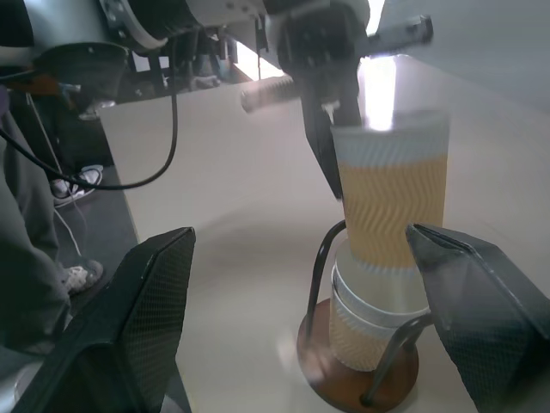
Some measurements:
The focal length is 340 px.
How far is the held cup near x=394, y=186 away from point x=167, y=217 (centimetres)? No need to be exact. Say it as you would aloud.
Thirty-two centimetres.
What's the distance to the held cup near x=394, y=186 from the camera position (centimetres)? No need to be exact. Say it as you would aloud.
Seventeen centimetres.
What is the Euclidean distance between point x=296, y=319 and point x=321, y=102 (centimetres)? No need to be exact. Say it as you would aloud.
Twenty centimetres.
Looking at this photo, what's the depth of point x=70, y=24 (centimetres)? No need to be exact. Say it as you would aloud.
Twenty-two centimetres.
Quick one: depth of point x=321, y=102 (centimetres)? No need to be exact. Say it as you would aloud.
Twenty-one centimetres.
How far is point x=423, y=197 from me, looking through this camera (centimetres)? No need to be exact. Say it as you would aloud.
Eighteen centimetres.
